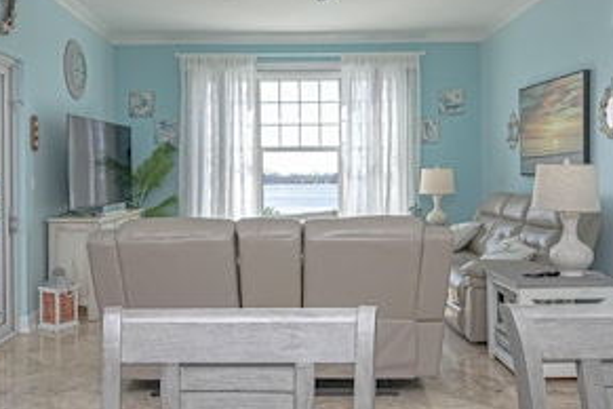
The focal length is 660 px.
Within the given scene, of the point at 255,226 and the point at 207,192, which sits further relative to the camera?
the point at 207,192

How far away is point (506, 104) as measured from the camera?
6526 mm

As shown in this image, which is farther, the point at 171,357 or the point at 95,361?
the point at 95,361

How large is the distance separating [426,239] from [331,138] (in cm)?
440

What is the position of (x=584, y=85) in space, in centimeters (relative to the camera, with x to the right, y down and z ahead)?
(198, -86, 479)

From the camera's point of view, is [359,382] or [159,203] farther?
[159,203]

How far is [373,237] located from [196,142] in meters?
4.40

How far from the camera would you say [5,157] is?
4626mm

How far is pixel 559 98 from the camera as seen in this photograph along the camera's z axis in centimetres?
519

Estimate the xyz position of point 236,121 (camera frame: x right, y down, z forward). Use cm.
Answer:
(-78, -92, 715)

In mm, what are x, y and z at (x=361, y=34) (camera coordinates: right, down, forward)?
(580, -1852, 7119)

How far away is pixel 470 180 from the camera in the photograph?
734 centimetres

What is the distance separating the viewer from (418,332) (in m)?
3.31

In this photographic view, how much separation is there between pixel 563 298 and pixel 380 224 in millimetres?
1228

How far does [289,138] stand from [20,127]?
10.9 feet

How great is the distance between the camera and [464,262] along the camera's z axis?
494cm

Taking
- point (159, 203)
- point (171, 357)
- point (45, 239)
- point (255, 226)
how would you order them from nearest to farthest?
point (171, 357) < point (255, 226) < point (45, 239) < point (159, 203)

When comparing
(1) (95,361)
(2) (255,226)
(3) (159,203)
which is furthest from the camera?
(3) (159,203)

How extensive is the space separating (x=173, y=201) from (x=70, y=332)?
7.59 feet

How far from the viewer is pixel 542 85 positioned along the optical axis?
551cm

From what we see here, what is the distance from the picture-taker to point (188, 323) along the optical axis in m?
0.95

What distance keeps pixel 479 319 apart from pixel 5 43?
3.66 metres

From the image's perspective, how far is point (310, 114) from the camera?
7.37m
